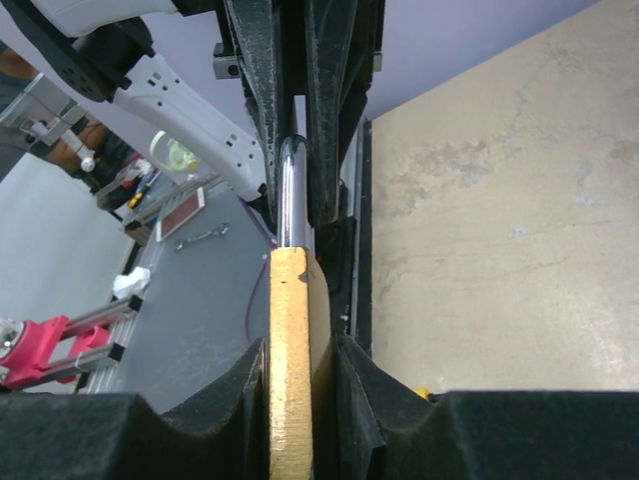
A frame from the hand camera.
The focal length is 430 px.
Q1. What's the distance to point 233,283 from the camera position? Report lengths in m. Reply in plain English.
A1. The range from the camera to point 233,283 is 0.731 m.

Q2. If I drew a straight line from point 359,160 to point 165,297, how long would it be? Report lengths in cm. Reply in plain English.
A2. The real-world distance between point 359,160 and point 165,297 is approximately 46.2 cm.

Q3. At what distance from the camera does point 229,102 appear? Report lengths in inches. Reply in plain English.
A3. Point 229,102 appears at a camera distance of 32.4 in.

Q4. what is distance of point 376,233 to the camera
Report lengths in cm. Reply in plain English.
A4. The depth of point 376,233 is 60.5 cm.

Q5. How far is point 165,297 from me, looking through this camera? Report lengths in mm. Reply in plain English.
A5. Point 165,297 has a depth from the camera of 846 mm.

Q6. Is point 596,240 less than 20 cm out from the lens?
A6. Nope

